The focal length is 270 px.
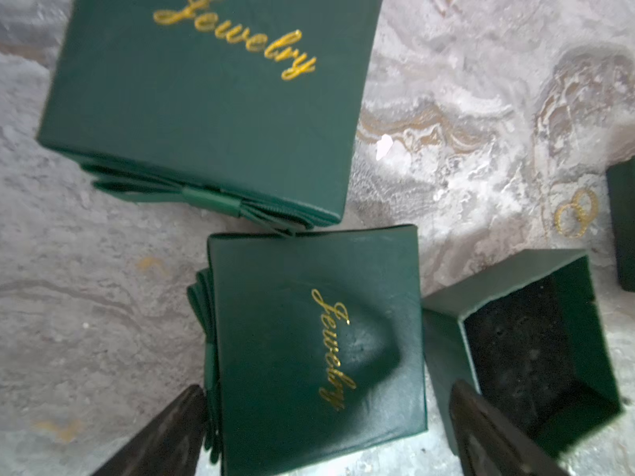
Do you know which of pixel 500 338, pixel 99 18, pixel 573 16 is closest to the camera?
pixel 99 18

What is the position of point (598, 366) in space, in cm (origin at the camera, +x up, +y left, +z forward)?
(-6.1, -14.3, 12.8)

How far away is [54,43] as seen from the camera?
100 mm

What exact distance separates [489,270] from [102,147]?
0.546ft

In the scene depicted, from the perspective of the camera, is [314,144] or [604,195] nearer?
[314,144]

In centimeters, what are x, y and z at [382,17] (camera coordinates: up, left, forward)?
(10.1, -3.2, 13.2)

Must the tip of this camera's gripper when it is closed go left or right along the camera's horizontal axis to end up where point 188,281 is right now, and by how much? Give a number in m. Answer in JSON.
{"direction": "left", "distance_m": 0.055}

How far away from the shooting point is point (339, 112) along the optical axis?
8.7cm

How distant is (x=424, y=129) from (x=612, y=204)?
0.478 feet

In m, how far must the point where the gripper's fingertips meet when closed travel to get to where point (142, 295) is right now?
0.078

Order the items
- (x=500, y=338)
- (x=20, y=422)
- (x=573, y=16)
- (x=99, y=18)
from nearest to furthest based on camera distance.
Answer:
1. (x=99, y=18)
2. (x=20, y=422)
3. (x=500, y=338)
4. (x=573, y=16)

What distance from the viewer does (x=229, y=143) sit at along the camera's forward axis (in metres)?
0.078

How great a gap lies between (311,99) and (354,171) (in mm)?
48

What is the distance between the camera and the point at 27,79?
0.098 meters

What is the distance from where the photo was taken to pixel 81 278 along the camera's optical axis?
3.93 inches

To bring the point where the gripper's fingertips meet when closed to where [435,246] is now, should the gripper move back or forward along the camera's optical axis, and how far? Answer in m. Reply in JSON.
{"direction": "forward", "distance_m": 0.042}

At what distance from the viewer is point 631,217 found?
158 mm

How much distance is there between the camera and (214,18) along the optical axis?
0.078m

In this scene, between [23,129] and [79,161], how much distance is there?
4.6 centimetres

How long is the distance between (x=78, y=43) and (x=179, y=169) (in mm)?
36

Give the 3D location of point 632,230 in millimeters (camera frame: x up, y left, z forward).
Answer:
(5, -197, 159)

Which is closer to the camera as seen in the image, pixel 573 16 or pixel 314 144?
pixel 314 144

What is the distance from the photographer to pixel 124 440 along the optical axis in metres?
0.102

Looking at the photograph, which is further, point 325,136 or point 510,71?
point 510,71

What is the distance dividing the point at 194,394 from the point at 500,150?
18.2 centimetres

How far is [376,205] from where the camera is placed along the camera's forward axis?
0.129 metres

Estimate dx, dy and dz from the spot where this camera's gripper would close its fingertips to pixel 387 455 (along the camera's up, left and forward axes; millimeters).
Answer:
(-48, -30, 33)
